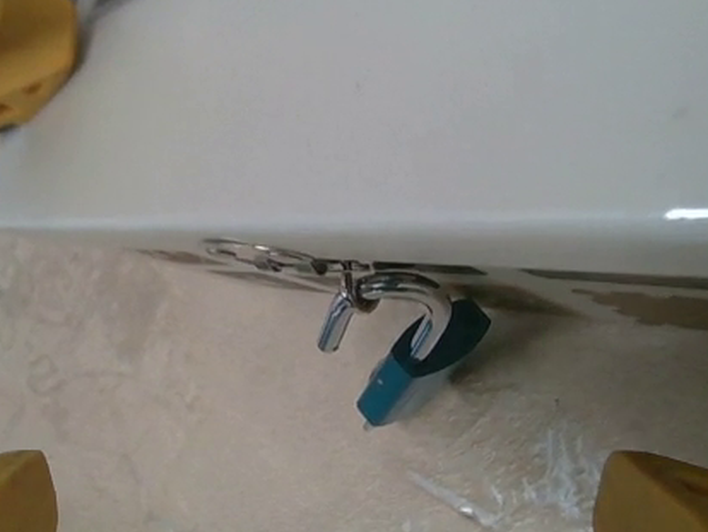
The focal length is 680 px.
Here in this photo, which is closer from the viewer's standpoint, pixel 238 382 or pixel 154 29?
pixel 154 29

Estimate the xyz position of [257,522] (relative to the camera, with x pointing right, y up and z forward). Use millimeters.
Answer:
(-28, -73, 194)

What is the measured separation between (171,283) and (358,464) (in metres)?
0.125

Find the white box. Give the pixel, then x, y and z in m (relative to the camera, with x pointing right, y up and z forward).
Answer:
(460, 40), at (0.010, 0.021, 0.062)

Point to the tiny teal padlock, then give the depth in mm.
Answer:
(424, 363), 135 mm

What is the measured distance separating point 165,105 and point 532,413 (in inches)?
3.71

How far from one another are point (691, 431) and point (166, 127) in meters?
0.102

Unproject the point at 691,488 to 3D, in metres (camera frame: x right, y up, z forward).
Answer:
(0.041, -0.027, 0.084)

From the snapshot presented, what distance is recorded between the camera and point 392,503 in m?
0.161

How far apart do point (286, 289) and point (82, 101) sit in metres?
0.091

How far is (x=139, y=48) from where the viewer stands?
120mm

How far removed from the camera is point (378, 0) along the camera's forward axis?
0.238 feet

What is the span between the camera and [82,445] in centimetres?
28.5

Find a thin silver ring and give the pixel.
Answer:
(259, 254)

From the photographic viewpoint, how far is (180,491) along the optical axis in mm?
225

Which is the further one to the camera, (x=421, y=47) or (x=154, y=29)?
(x=154, y=29)

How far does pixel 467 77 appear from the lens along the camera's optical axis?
0.061m

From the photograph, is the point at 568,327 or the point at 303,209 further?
the point at 568,327

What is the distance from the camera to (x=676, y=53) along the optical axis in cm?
4.7

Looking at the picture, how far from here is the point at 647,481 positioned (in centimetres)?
8.4
